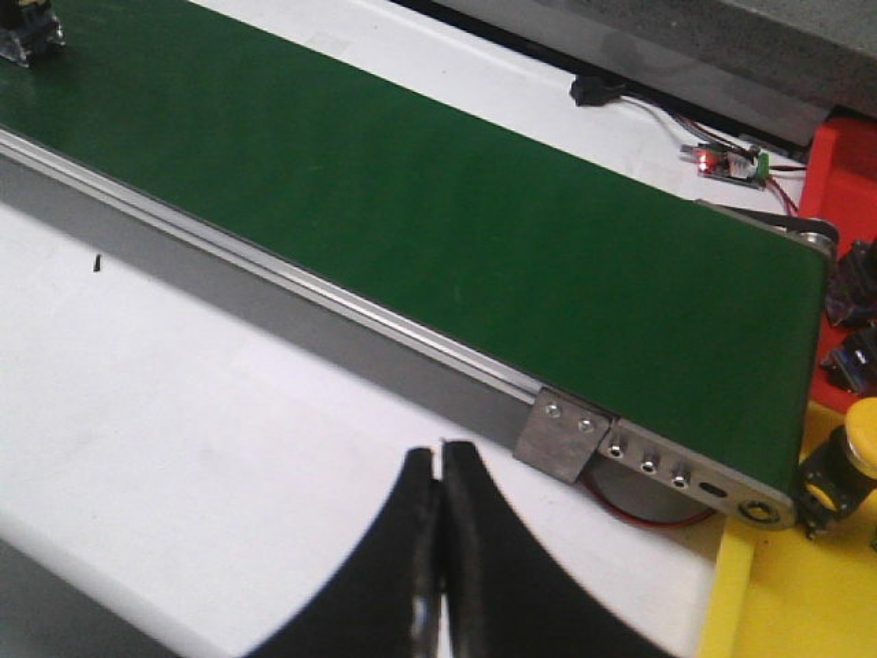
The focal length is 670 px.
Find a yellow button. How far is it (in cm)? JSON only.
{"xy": [859, 421], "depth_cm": 29.2}
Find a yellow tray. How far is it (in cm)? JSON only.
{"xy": [796, 596], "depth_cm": 31.8}
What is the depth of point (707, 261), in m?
0.35
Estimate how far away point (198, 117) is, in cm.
36.8
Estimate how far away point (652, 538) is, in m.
0.33
